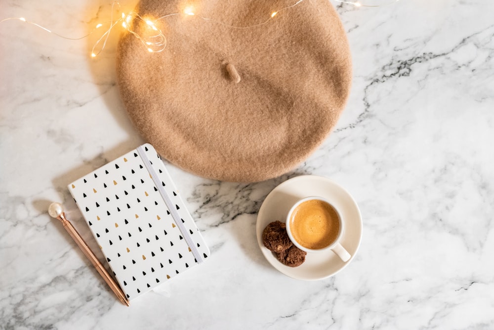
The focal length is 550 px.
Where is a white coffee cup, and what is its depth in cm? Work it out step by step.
Pixel: (316, 226)
Edge pixels: (293, 205), (349, 258)
Size in pixels = √((349 − 293)² + (258 − 205)²) = 77 px
Physical size ≈ 8.3 cm
Distance = focal length × physical size ÷ size in pixels = 550 × 8.3 ÷ 77 = 59.3 cm
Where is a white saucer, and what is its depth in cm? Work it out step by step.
Pixel: (281, 210)
Edge pixels: (286, 181), (338, 271)
Size in pixels = √((338 − 286)² + (271 − 181)²) = 104 px
Physical size ≈ 11.6 cm
Distance = focal length × physical size ÷ size in pixels = 550 × 11.6 ÷ 104 = 61.3 cm
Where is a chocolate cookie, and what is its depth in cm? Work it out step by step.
Pixel: (276, 237)
Edge pixels: (270, 223), (282, 251)
Size in pixels = √((282 − 270)² + (251 − 223)²) = 30 px
Physical size ≈ 3.3 cm
Distance = focal length × physical size ÷ size in pixels = 550 × 3.3 ÷ 30 = 60.5 cm
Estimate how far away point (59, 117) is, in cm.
62.7
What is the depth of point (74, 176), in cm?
62.9
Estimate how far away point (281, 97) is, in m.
0.61
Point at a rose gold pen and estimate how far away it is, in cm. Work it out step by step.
Pixel: (86, 250)
Edge pixels: (52, 203), (129, 305)
Size in pixels = √((129 − 52)² + (305 − 203)²) = 128 px
Physical size ≈ 14.3 cm
Distance = focal length × physical size ÷ size in pixels = 550 × 14.3 ÷ 128 = 61.4 cm
